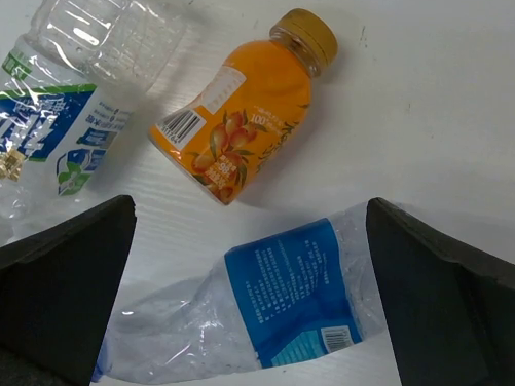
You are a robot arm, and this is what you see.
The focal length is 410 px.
Question: Tell me: which way should the gripper move sideways to avoid the gold cap at [299, 23], left or right?
Answer: Left

Question: If the orange bottle at [221, 137] were slid to the gold cap at [299, 23], which way would it move in the image, down or up?
Answer: Up

Question: Looking at the picture, would you say the gold cap at [299, 23] is left or right of the orange bottle at [221, 137]?
Answer: Right

Question: Suppose the gripper extends 5.2 centimeters forward. Do the fingertips end up short of the point level with the gold cap at [299, 23]?
Answer: Yes

